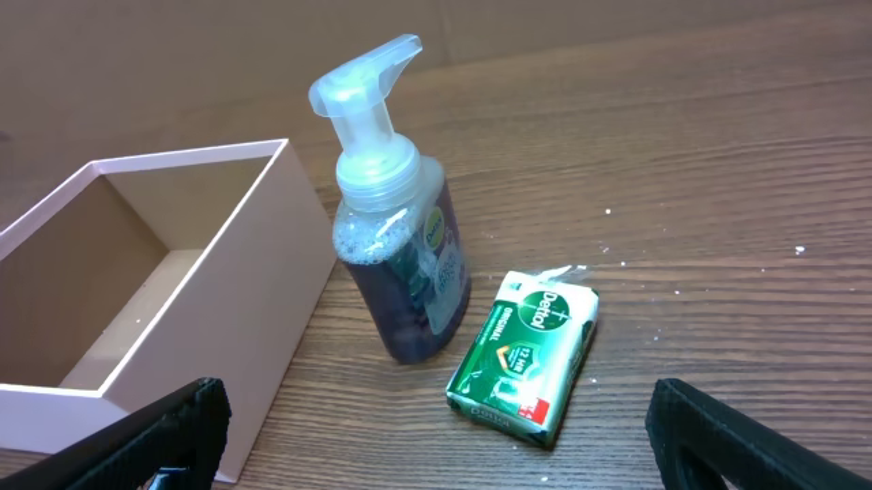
Input: If you removed whichever of the pump bottle at (393, 232) or the green soap bar is further right in the image, which would remain?
Output: The pump bottle
Input: If the wrist camera were aimed at the green soap bar, which way should it pan to aim at the pump bottle at (393, 232), right or left?
Output: Left
Input: Turn the image upside down: which of the green soap bar or the pump bottle at (393, 232) would now appear higher?
Output: The green soap bar
